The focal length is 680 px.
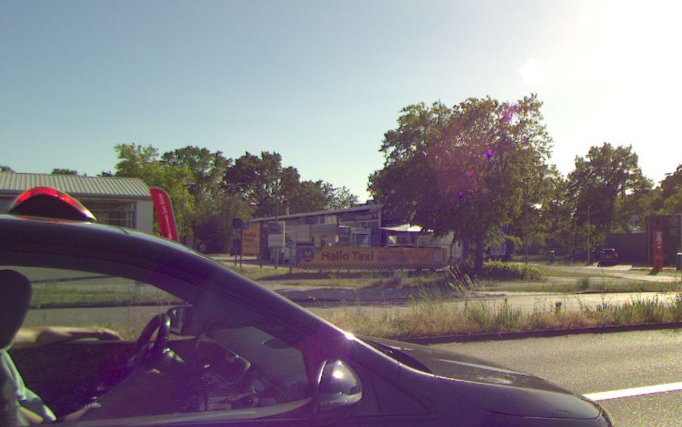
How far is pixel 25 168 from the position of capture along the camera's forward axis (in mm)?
61918

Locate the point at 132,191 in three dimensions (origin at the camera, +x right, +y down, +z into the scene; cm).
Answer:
(-1589, -159, 5548)

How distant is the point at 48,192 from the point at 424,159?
107 ft

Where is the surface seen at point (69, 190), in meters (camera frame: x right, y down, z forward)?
(-19.96, -1.59, 53.99)

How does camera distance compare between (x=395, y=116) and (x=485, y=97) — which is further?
(x=395, y=116)

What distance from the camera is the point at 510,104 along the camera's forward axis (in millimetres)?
30953

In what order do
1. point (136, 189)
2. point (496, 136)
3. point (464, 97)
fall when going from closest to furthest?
1. point (496, 136)
2. point (464, 97)
3. point (136, 189)

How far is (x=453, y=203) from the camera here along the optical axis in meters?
30.6

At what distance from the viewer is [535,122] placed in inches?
1204

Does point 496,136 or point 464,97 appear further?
point 464,97

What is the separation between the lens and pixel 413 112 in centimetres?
3201

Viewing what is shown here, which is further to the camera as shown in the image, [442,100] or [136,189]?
[136,189]

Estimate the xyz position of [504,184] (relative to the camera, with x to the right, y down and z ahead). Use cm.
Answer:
(737, -125, 2996)

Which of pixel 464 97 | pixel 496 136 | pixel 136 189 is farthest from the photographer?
pixel 136 189

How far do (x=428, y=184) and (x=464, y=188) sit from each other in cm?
501

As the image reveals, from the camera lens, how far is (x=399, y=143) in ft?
112

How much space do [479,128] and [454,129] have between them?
1751mm

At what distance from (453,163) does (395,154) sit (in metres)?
2.60

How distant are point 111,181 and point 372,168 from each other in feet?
109

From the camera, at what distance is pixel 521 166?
30313 millimetres

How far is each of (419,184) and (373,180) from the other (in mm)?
2910

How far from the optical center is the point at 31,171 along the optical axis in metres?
60.2

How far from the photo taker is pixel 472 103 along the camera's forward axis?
30.9 metres
